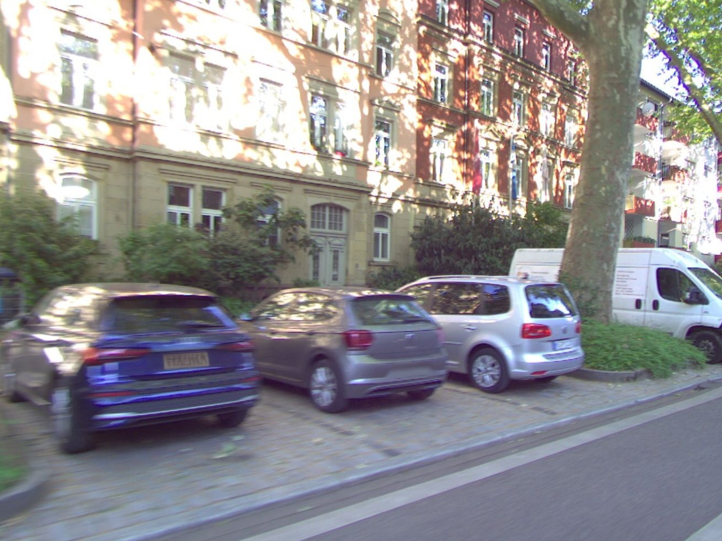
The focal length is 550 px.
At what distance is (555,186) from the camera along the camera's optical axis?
29702mm

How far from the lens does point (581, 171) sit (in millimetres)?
10991

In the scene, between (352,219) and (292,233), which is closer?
(292,233)

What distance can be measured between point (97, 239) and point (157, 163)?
8.70ft

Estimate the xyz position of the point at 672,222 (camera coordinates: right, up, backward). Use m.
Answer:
(23.38, 3.43, -41.26)

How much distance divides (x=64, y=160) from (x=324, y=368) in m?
11.8

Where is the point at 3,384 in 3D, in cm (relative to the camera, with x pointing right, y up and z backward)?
(-457, -139, -701)

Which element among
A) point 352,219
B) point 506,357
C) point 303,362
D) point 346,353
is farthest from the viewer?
point 352,219

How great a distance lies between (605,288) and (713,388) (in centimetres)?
275

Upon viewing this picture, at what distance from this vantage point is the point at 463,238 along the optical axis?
828 inches

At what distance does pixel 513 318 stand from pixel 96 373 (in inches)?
210

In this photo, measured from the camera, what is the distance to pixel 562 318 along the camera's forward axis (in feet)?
25.6

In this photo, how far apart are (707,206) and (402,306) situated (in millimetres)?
46352

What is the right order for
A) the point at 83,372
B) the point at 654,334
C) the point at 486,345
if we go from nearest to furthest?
1. the point at 83,372
2. the point at 486,345
3. the point at 654,334

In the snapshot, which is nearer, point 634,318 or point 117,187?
point 634,318

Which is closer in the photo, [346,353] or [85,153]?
[346,353]

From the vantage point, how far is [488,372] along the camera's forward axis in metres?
7.84

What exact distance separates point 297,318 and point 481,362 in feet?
9.23

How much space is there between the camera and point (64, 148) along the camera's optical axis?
14775 millimetres

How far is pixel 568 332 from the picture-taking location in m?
7.83

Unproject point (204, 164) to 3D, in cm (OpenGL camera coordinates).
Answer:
(-467, 306, -1655)

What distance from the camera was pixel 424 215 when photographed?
77.4ft

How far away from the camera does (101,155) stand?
50.5ft
